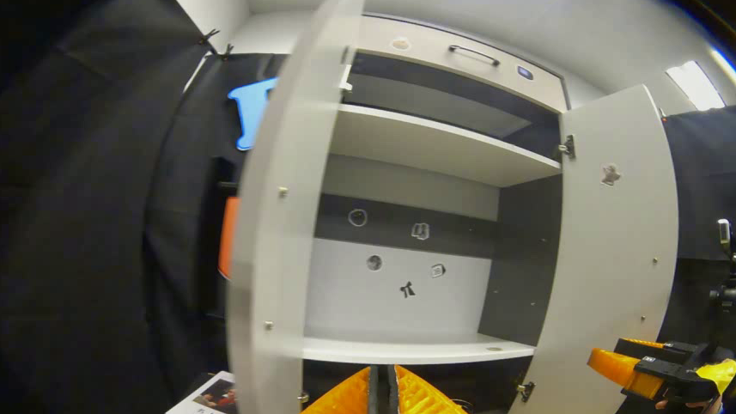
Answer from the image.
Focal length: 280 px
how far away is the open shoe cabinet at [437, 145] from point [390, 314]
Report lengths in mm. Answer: 492 millimeters.
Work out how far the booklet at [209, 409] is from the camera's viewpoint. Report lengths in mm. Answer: 385 millimeters.
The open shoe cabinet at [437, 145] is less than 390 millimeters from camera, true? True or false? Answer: False.
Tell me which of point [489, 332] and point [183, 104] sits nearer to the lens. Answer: Point [489, 332].
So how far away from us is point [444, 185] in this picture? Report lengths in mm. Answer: 730 millimeters.
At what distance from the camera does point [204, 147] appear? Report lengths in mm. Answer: 862 millimeters.
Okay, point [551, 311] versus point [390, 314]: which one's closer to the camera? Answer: Point [551, 311].
